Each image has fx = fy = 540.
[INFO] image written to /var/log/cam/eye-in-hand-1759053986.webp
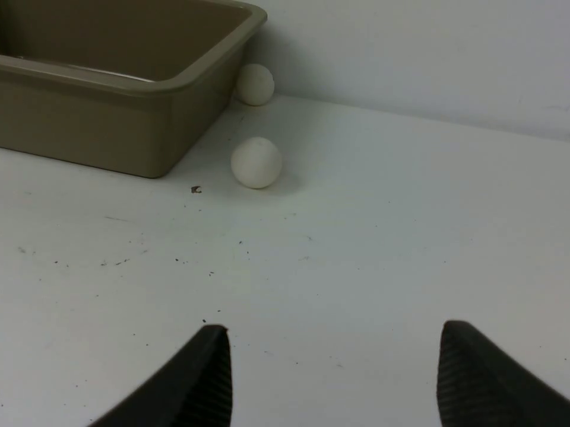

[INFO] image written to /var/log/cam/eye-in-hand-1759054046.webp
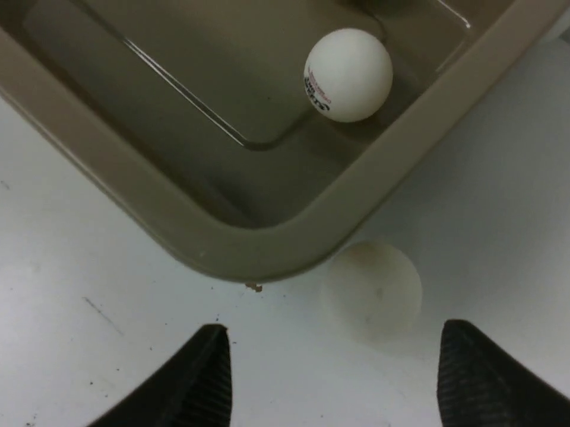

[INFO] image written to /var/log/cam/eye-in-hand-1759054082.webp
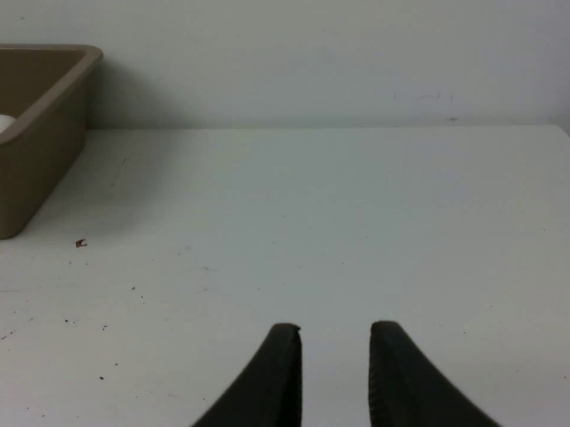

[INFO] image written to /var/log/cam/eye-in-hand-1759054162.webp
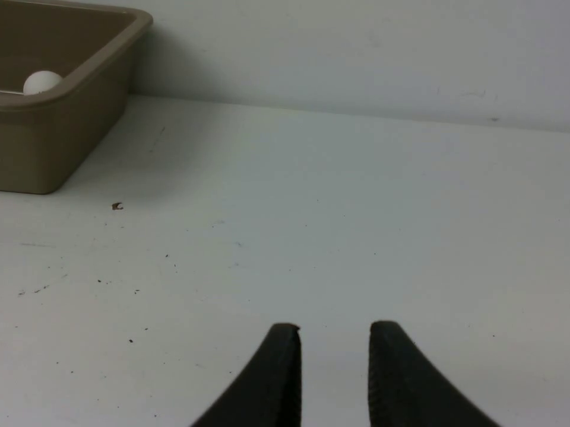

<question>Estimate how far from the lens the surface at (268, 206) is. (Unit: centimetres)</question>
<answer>42.8 centimeters.</answer>
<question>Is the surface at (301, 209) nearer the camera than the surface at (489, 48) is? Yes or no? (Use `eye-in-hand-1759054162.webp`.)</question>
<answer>Yes.</answer>
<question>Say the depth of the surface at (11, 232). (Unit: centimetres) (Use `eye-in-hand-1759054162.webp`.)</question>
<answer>38.7 centimeters.</answer>
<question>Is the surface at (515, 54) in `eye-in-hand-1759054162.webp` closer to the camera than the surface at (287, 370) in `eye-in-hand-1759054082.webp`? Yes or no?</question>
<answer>No.</answer>
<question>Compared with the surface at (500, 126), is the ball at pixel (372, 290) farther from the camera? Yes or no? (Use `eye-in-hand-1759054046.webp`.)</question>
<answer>No.</answer>
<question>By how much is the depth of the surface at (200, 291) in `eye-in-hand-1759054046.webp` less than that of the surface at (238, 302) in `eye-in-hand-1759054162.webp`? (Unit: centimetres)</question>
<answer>10.6 centimeters.</answer>
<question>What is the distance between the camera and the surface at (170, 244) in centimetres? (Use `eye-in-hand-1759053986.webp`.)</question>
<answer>37.1 centimeters.</answer>
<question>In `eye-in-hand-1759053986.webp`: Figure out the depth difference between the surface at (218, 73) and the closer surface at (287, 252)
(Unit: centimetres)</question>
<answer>7.7 centimeters.</answer>
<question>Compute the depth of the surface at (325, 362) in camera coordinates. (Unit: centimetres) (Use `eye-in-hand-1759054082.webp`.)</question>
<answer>31.1 centimeters.</answer>
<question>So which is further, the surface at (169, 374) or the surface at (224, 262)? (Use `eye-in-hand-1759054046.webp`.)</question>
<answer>The surface at (224, 262).</answer>
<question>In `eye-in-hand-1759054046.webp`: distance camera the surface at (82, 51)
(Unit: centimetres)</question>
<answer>27.2 centimeters.</answer>
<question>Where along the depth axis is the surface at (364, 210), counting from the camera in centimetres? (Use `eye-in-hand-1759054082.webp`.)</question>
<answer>44.8 centimeters.</answer>
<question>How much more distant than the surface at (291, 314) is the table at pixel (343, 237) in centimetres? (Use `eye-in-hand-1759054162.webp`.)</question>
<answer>6.7 centimeters.</answer>
